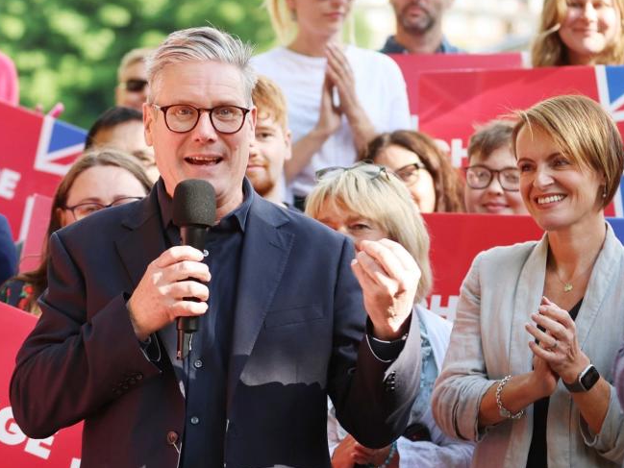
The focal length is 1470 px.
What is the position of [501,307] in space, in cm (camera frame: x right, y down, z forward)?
(56, 22, 432)

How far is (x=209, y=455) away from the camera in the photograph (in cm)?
334

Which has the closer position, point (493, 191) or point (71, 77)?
point (493, 191)

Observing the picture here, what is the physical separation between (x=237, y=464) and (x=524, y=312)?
1.28 metres

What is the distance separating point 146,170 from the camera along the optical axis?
5.58 meters

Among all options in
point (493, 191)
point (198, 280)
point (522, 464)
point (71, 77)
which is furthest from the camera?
point (71, 77)

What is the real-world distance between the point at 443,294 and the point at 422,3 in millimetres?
2744

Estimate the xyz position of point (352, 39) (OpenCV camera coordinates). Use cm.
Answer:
(23, -110, 835)

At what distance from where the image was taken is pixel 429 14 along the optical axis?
7.79 m

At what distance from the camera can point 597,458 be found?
407 centimetres

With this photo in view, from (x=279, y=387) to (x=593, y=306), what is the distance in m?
1.18

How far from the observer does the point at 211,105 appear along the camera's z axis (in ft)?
11.4

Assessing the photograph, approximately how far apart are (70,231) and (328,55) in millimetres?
3498

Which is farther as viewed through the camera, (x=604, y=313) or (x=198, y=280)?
(x=604, y=313)

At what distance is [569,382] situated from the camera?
3957 millimetres

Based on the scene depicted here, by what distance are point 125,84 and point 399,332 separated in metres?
4.92

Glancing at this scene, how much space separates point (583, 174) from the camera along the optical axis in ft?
14.1

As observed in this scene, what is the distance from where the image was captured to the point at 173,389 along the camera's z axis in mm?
3341

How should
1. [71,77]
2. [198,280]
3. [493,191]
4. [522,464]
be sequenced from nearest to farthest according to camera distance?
1. [198,280]
2. [522,464]
3. [493,191]
4. [71,77]

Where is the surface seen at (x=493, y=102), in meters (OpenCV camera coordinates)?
(0.81, -0.58, 6.50)

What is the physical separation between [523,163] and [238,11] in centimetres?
5594

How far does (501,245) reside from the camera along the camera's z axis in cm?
521

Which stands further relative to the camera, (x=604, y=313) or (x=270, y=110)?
(x=270, y=110)
